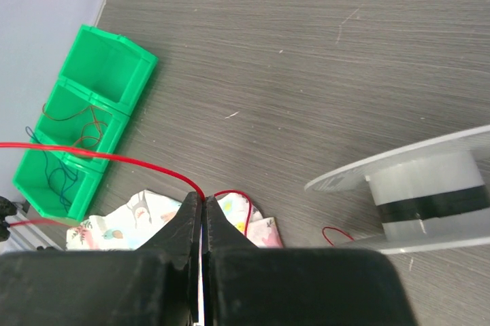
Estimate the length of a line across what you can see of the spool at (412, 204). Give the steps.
Real size ~ 6.7 cm
Edges: (400, 148), (423, 251)
Apparent size = sqrt((423 - 400)**2 + (251 - 148)**2) = 106 px
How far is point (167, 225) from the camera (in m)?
0.102
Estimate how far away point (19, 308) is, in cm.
3.1
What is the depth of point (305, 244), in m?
0.397
